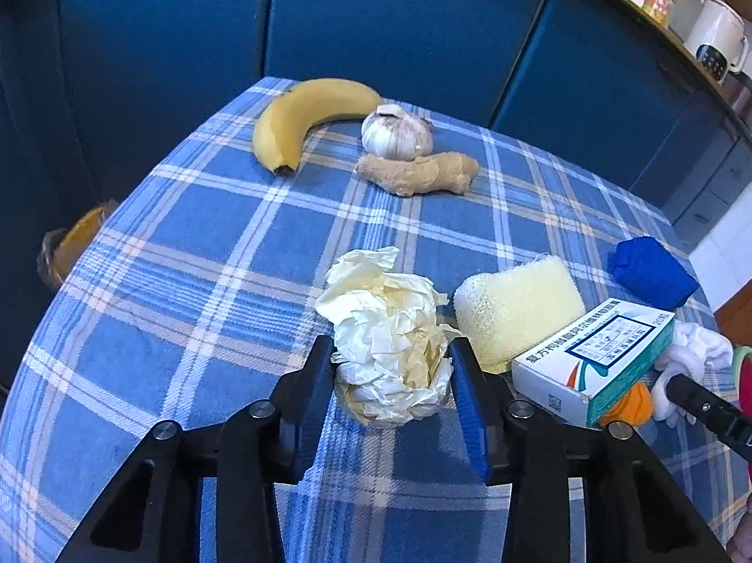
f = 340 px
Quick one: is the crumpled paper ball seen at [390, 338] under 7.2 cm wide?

yes

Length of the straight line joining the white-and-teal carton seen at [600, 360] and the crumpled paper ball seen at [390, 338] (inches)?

3.9 in

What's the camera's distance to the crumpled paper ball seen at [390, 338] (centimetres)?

10.7 cm

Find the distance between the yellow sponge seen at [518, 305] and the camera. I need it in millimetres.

162 mm

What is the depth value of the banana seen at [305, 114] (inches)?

9.1 in

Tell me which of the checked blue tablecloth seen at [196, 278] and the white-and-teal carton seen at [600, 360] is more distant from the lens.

the checked blue tablecloth

